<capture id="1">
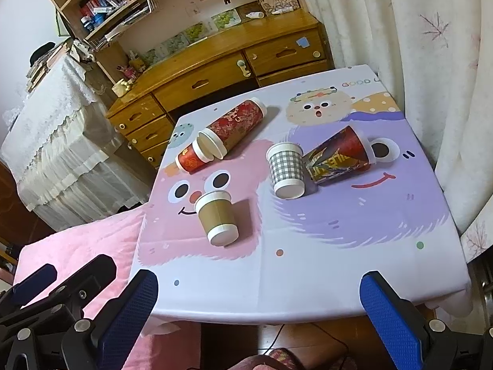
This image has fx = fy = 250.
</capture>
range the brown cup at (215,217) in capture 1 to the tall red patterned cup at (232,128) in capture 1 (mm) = 246
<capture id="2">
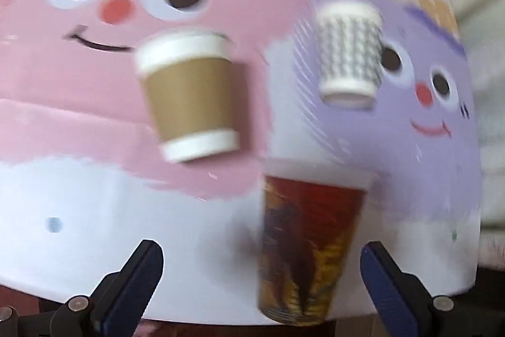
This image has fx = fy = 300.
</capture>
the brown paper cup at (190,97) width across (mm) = 64
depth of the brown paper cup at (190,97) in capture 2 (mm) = 191
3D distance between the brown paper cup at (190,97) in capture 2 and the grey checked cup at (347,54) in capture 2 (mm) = 145
